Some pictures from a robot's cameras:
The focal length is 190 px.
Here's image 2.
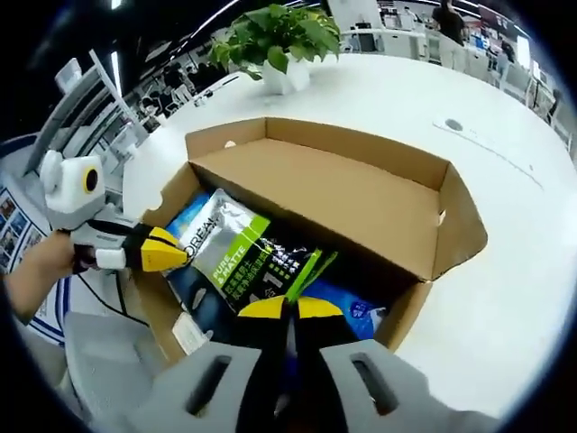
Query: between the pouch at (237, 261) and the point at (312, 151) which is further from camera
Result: The point at (312, 151)
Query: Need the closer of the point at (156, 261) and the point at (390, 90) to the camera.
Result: The point at (156, 261)
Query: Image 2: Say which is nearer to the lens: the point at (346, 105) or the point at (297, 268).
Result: The point at (297, 268)
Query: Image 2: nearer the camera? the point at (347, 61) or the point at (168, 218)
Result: The point at (168, 218)
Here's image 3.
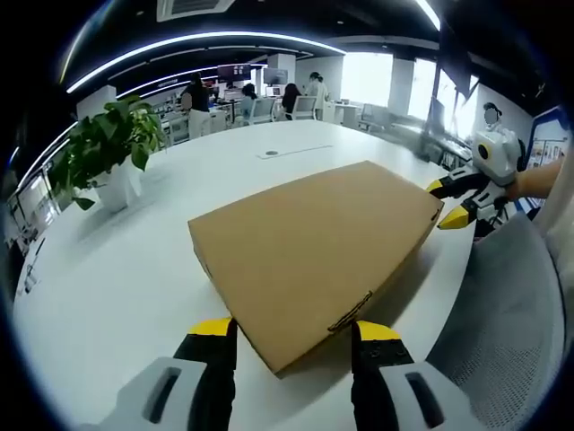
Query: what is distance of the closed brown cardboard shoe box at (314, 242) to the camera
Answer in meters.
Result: ~0.145 metres
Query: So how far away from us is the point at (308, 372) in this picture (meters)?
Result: ~0.149 metres
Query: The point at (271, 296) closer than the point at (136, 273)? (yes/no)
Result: Yes
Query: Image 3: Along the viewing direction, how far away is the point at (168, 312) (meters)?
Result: ~0.182 metres
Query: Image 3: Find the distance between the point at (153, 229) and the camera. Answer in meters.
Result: ~0.294 metres
